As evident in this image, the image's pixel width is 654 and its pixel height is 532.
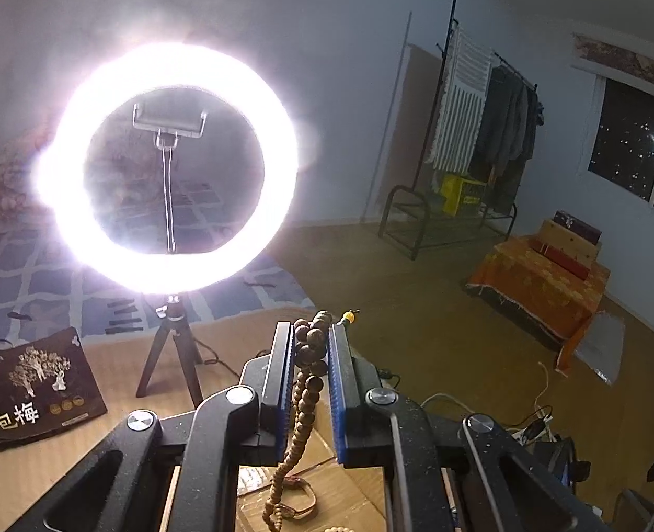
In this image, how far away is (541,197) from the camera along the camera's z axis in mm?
2499

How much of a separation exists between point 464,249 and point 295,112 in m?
1.553

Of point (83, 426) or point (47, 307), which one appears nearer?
point (83, 426)

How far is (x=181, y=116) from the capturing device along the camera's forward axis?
0.246 metres

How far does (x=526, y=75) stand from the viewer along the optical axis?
7.308 feet

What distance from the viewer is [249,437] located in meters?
0.069

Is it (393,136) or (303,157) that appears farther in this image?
(393,136)

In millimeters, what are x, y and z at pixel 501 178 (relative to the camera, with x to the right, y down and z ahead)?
(1389, -669, 2216)

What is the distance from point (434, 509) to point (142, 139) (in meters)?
0.321

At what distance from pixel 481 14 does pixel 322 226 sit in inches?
88.32

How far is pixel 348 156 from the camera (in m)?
1.990

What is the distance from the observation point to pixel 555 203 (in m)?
2.404

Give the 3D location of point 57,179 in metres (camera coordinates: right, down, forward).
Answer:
(-0.252, -0.079, 0.216)

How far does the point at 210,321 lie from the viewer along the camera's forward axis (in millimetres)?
617

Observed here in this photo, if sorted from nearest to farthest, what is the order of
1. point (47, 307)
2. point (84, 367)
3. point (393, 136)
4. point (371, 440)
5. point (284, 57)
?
point (371, 440), point (84, 367), point (47, 307), point (284, 57), point (393, 136)

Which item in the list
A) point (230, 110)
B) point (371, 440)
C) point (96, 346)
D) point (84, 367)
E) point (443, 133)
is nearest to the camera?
point (371, 440)

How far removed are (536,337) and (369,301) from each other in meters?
0.924

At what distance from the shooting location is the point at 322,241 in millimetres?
1943

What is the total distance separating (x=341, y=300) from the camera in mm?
1426

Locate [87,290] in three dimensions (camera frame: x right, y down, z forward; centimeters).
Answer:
(-55.0, 6.3, 59.4)

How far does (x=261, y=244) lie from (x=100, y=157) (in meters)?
0.198

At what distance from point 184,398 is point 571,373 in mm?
1602

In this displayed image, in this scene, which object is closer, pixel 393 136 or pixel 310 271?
pixel 310 271
